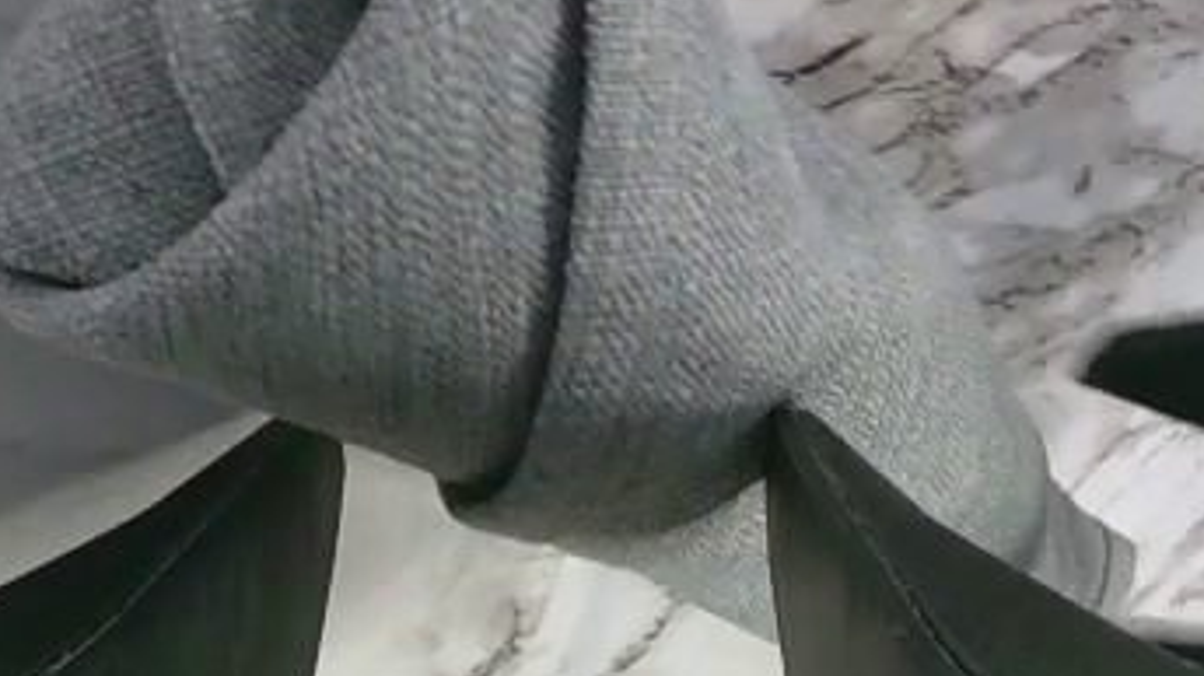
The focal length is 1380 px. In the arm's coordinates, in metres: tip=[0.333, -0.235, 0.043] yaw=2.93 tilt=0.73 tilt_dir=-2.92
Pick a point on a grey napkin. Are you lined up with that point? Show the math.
Grey napkin: pixel (383, 141)
Spot straight below the gripper: (549, 438)
Gap right in the picture ~ -0.023 m
Gap up in the picture ~ 0.049 m
Picture right, in the arm's axes = (cos(yaw), sin(yaw)) = (cos(2.93), sin(2.93)) = (-0.978, 0.210)
Picture up, in the arm's axes = (-sin(yaw), cos(yaw)) = (-0.210, -0.978)
Move = gap right * picture right + gap up * picture up = -0.023 * (-0.978, 0.210) + 0.049 * (-0.210, -0.978) = (0.012, -0.053) m
New position = tip + move = (0.333, -0.235) + (0.012, -0.053) = (0.345, -0.288) m
Length of the move = sqrt(0.012**2 + (-0.053)**2) = 0.054 m
Lined up (within 0.02 m)? 0.054 >= 0.02, so no
